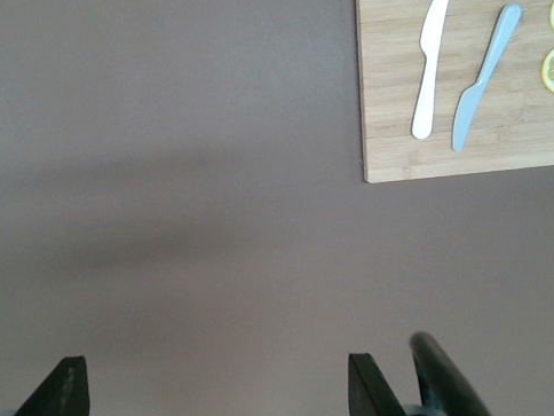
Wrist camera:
How far does the spot at (113, 99) lie from the point of view of this shot?

Roughly 514 mm.

Of the spot at (357, 292) and the spot at (354, 18), is the latter farther from the camera? Return a boolean.

False

Let me know the depth of the spot at (333, 83).

About 532 mm.

Quick one: depth of the spot at (234, 45)?

The spot at (234, 45) sits about 513 mm away.

